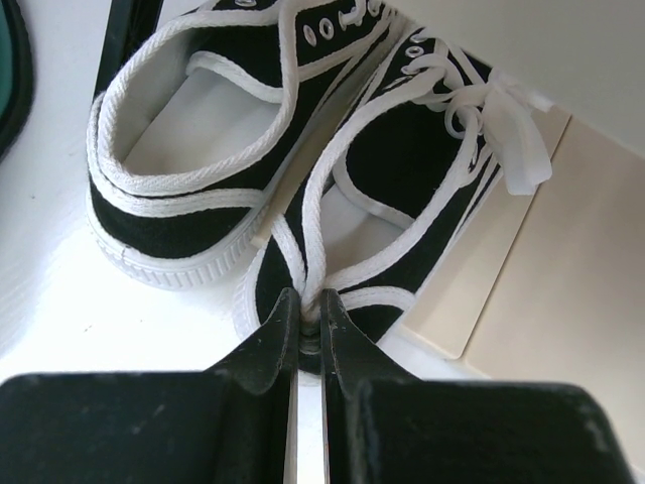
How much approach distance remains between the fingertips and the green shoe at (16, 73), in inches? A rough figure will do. Around 6 inches forward.
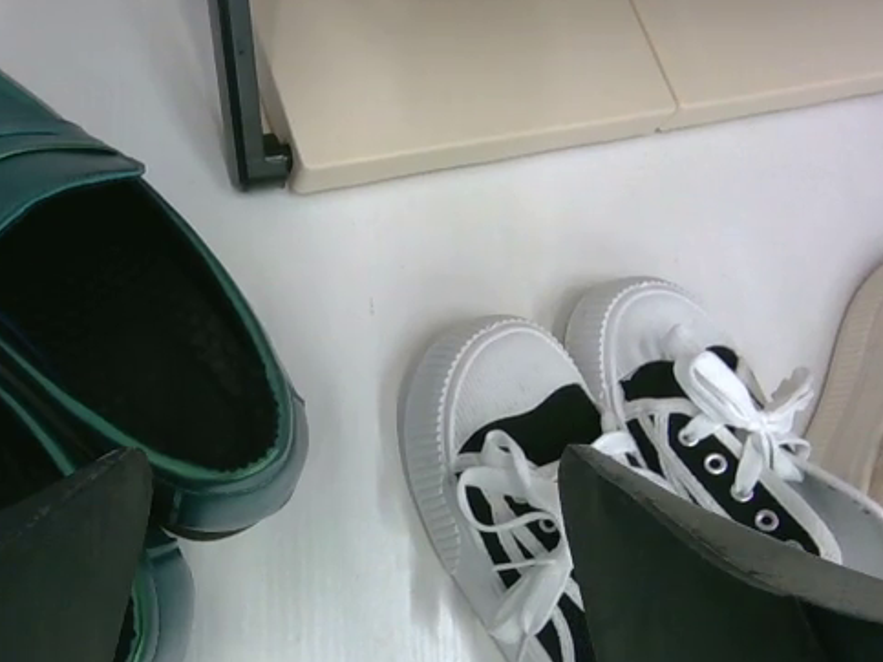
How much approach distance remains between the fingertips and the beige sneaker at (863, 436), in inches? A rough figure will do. Around 5 inches forward.
